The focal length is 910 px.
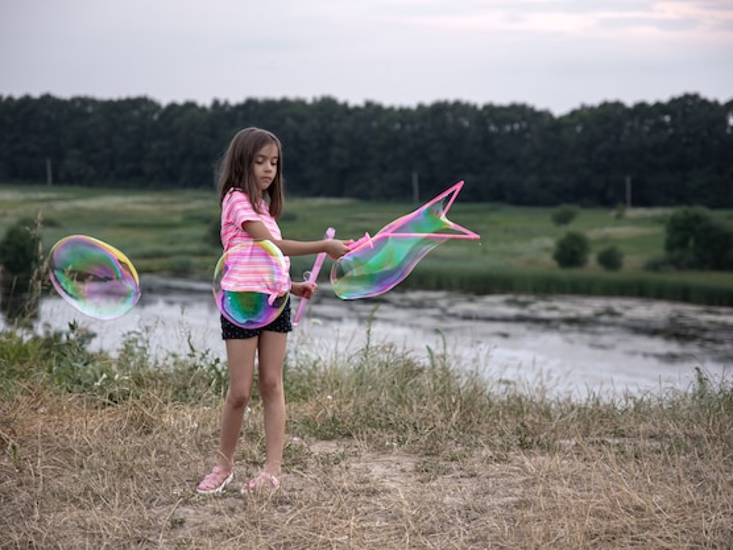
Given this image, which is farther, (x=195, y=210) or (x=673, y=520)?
(x=195, y=210)

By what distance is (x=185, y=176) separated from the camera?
39625 mm

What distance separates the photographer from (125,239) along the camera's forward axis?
35.4m

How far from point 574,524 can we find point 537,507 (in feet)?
1.04

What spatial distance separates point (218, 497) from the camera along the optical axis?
14.3 ft

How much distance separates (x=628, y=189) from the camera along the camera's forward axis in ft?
146

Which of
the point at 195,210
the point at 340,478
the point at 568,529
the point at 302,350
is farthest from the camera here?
the point at 195,210

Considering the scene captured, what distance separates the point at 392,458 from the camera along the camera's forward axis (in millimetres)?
5074

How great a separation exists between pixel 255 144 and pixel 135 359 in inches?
137

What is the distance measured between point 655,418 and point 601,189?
41.3m

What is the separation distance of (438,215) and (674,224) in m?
31.9

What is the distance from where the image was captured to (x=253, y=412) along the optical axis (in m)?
5.89

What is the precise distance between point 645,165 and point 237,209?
42677 mm

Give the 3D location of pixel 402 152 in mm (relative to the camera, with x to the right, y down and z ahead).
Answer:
(1854, -6272, 46500)

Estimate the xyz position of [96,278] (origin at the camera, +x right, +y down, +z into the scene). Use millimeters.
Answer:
(-1590, 23, 5359)

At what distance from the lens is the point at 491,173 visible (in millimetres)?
46125

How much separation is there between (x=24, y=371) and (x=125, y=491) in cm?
237

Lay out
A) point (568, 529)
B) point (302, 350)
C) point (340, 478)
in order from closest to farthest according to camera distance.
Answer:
point (568, 529) < point (340, 478) < point (302, 350)

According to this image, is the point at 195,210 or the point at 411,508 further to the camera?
the point at 195,210

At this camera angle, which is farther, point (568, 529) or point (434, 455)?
point (434, 455)

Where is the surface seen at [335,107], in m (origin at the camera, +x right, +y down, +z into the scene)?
(-1.63, -8.82, 47.91)

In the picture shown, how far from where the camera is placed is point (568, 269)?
3453cm

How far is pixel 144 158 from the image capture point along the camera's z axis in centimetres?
3725
